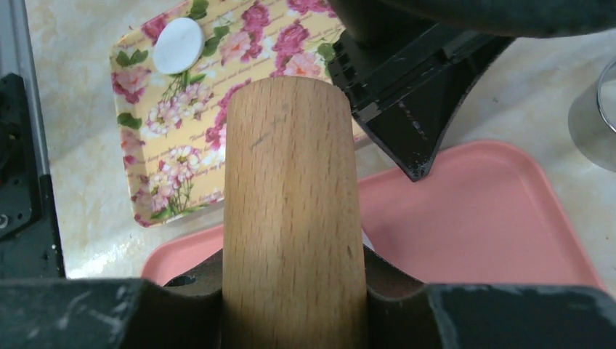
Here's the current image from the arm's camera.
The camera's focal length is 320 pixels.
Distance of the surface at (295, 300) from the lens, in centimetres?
Approx. 6.1 centimetres.
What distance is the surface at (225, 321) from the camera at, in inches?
Approx. 2.6 inches.
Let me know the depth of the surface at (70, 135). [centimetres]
Approx. 33.7 centimetres.
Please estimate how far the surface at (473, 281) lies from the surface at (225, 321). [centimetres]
Approx. 18.7 centimetres.
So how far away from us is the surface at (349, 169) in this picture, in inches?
Approx. 3.0 inches.
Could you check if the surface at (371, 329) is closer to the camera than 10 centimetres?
Yes.
